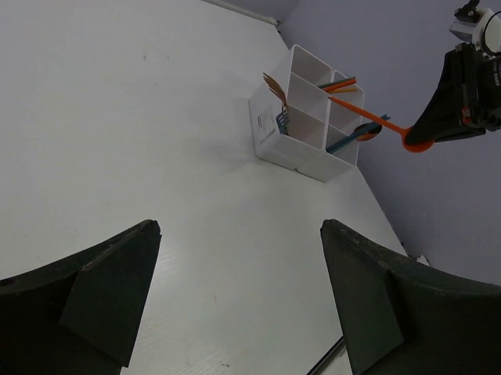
closest to claw, the white divided tray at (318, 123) or the orange spoon at (423, 146): orange spoon
